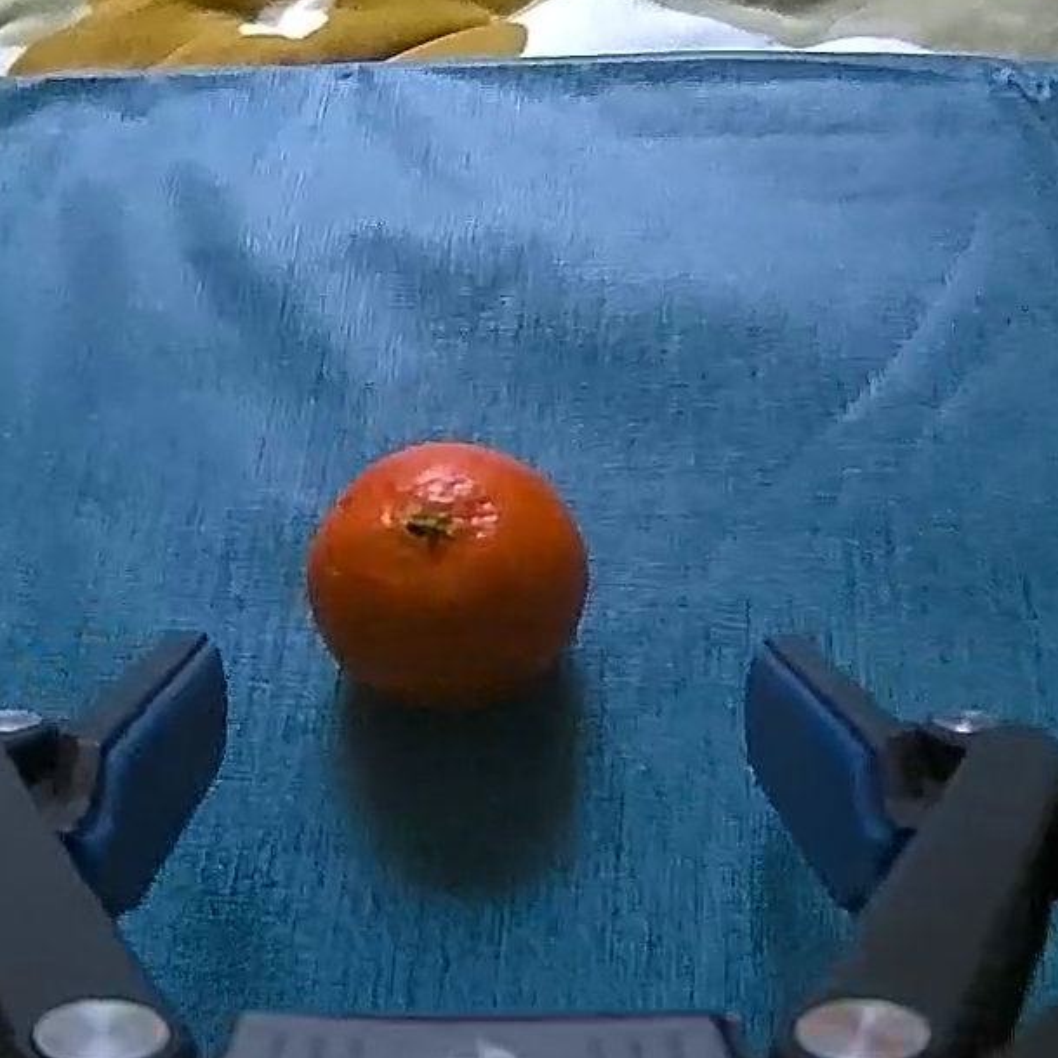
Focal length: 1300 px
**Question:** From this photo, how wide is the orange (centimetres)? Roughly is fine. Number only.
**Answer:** 4

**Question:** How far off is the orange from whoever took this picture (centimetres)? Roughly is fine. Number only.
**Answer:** 16

